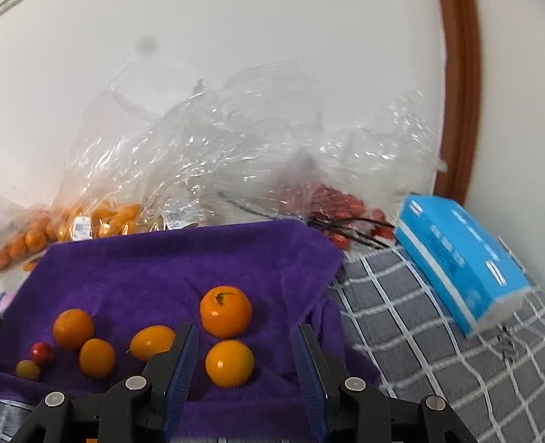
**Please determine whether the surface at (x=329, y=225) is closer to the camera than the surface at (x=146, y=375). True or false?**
False

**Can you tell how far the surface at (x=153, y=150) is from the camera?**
Maybe 350 millimeters.

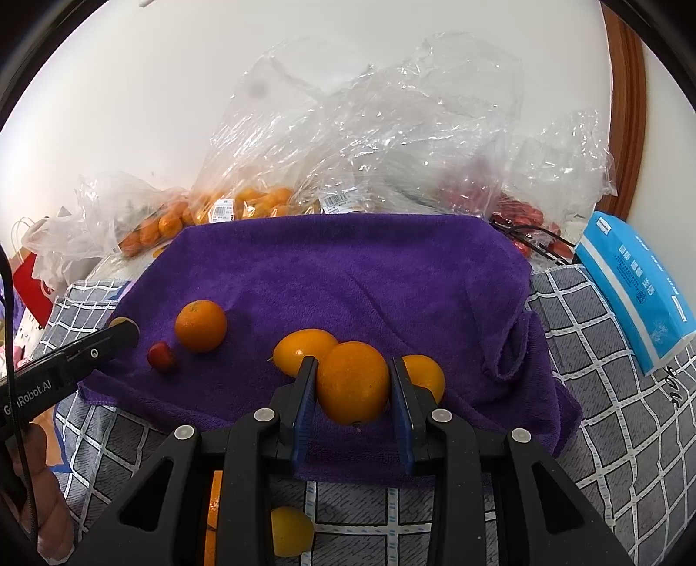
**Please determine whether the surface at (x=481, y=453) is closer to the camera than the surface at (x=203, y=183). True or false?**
True

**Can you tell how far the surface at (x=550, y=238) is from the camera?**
Maybe 236 millimeters.

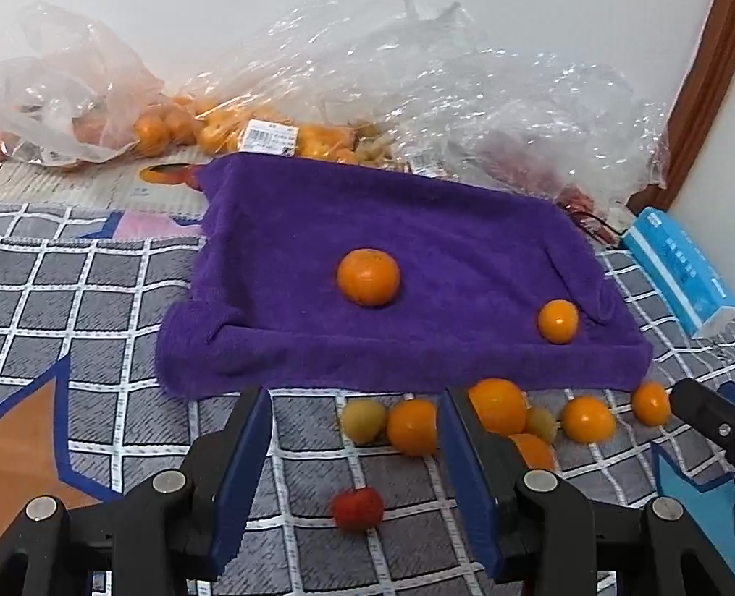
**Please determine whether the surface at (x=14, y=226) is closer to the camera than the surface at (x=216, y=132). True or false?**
True

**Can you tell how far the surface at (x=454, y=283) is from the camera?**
Maybe 349 millimeters.

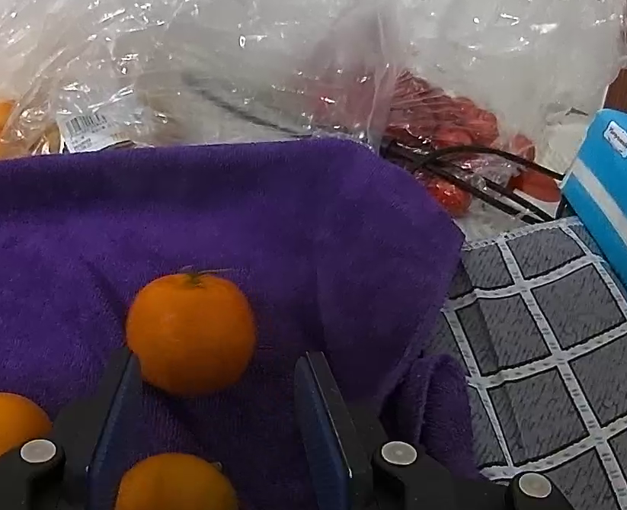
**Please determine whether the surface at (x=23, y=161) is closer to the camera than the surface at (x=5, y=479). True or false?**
False

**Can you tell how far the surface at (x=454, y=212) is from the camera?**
Maybe 237 millimeters.

